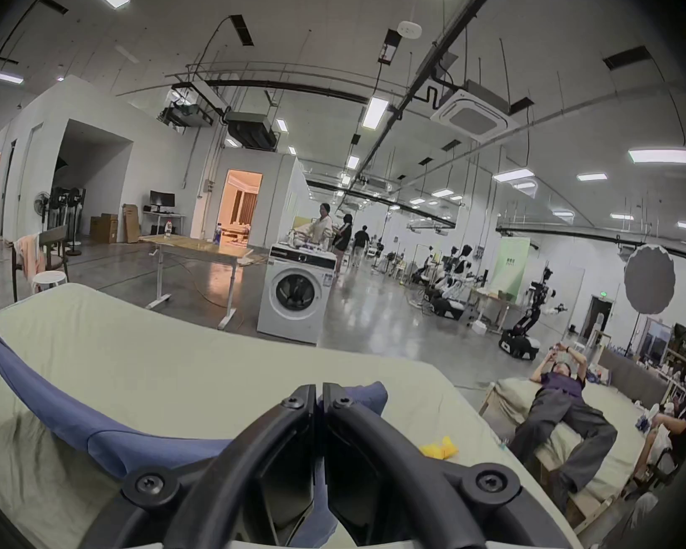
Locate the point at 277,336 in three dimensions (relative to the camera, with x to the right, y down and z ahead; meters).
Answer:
(-0.601, 0.568, 2.087)

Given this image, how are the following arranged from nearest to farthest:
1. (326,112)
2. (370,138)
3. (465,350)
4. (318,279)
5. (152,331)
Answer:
1. (152,331)
2. (318,279)
3. (465,350)
4. (326,112)
5. (370,138)

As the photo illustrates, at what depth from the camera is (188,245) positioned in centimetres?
169.5

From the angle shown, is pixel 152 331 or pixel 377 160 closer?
pixel 152 331

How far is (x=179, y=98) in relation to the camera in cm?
388.6

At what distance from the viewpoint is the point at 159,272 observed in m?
1.829

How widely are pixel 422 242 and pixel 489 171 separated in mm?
3318

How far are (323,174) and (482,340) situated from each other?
731.0 cm

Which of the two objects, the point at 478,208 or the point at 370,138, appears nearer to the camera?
the point at 478,208

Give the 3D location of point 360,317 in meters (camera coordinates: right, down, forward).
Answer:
(0.262, 0.617, 3.407)

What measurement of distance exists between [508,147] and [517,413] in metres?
7.795

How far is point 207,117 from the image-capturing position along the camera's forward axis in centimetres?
465.1

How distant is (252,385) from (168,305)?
204.9cm

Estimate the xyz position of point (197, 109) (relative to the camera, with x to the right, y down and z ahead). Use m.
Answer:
(-3.386, -4.038, 4.099)

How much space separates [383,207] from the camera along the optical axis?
7919 mm

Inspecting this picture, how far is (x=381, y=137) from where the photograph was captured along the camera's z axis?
16.698 feet

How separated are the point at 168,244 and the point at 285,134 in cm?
795.0

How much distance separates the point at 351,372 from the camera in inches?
33.36

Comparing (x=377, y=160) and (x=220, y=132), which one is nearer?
(x=220, y=132)

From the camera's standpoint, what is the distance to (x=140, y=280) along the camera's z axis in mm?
2308

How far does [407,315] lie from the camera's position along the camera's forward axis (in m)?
4.097

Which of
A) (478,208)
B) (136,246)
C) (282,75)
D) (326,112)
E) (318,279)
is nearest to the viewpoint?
(318,279)

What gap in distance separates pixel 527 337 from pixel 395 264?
5022 millimetres
